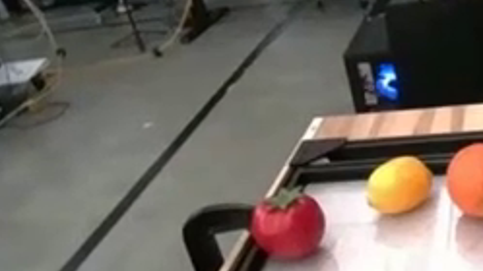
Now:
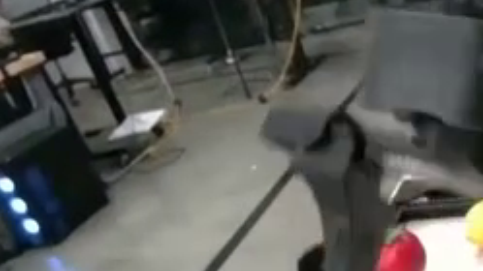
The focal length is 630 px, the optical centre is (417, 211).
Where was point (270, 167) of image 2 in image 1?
[165, 126]
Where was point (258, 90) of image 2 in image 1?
[153, 42]
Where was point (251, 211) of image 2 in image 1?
[143, 173]
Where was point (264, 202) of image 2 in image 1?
[158, 163]
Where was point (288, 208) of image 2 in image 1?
[183, 170]
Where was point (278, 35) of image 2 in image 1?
out of view
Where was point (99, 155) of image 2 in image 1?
out of view
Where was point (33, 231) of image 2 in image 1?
out of view
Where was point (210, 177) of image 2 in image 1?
[97, 135]
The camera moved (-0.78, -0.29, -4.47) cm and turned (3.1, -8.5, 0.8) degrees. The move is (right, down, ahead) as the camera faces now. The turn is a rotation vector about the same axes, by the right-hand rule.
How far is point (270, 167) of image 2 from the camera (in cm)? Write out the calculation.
In image 1: (165, 126)
Lens distortion: small
Without the rotation = (165, 126) rotated by (-3.1, 8.5, -0.8) degrees = (268, 166)
Parallax in x = 268 - 270 = -2 px, too small to triangulate
Depth by eye ≈ 340.0 cm
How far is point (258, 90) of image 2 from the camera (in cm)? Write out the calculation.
In image 1: (153, 42)
Lens distortion: small
Without the rotation = (153, 42) rotated by (-3.1, 8.5, -0.8) degrees = (258, 88)
Parallax in y = 88 - 90 = -2 px, too small to triangulate
Depth by eye ≈ 475.2 cm
